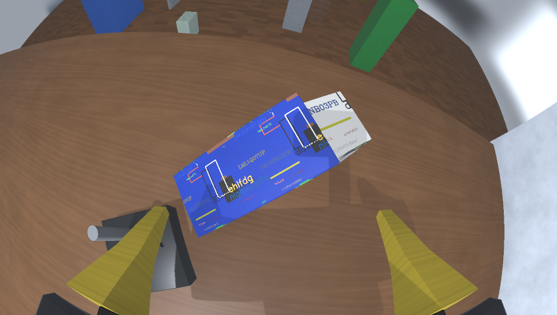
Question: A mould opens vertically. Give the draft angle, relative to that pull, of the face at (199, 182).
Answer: 60°

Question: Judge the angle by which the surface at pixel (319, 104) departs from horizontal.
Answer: 0°

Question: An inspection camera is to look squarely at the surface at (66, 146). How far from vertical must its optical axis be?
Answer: 0°

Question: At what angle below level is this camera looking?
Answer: 68°

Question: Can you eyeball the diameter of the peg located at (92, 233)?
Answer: 1.0 cm

